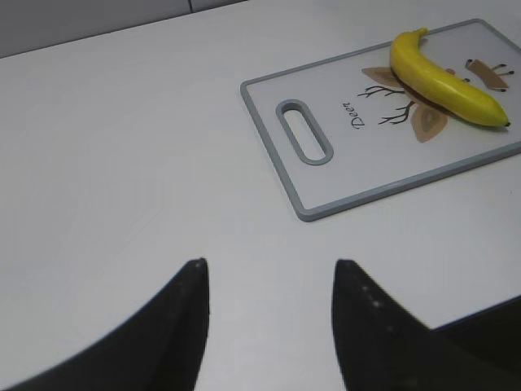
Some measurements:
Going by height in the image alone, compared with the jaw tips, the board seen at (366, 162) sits higher.
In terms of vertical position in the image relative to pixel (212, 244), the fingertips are further down.
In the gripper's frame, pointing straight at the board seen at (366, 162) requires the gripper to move down.
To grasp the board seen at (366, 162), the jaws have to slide right.
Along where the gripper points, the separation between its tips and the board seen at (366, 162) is 11.8 in.
